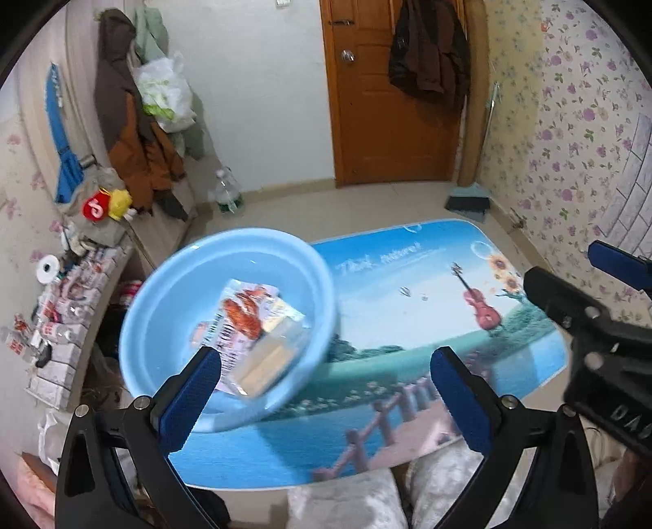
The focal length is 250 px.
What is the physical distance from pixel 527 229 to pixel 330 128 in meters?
1.33

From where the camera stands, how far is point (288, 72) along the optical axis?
1047mm

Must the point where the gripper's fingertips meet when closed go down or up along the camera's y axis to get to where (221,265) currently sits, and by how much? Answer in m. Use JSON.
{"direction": "up", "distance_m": 0.049}

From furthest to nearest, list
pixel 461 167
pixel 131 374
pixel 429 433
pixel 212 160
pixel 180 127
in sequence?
pixel 461 167 → pixel 212 160 → pixel 180 127 → pixel 429 433 → pixel 131 374

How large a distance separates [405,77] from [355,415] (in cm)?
154.7

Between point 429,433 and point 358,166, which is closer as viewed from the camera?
point 429,433

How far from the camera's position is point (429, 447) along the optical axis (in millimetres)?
201

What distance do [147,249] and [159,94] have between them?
71.3 centimetres

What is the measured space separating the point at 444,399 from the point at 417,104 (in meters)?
1.70

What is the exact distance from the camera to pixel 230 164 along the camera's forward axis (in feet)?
4.67

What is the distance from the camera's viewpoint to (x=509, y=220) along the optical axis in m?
1.19

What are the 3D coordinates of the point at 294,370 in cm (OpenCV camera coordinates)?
(-2.4, 7.4, 18.6)

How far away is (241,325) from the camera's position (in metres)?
0.29

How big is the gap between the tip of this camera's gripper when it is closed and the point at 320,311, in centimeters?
10.7

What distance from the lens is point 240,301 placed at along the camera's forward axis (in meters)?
0.31

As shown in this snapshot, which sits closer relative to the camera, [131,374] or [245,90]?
[131,374]

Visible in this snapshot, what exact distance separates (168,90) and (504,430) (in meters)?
1.23

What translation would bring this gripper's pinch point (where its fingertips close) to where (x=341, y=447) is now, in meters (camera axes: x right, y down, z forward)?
(0.017, 0.143, 0.085)

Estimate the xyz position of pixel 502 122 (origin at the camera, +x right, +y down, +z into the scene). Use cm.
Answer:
(105.8, -91.5, 100.2)

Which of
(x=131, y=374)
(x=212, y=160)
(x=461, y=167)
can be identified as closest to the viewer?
(x=131, y=374)

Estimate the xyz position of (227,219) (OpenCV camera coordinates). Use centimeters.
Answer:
(-64.3, -36.7, 153.3)

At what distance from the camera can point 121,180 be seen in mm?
675

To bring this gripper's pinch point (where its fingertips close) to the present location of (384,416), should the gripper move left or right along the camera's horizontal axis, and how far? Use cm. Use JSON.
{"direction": "right", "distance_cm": 6.5}

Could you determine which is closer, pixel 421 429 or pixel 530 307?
pixel 421 429

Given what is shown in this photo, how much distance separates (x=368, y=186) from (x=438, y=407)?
1625 millimetres

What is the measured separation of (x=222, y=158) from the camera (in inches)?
54.50

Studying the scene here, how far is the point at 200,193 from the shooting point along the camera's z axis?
60.20 inches
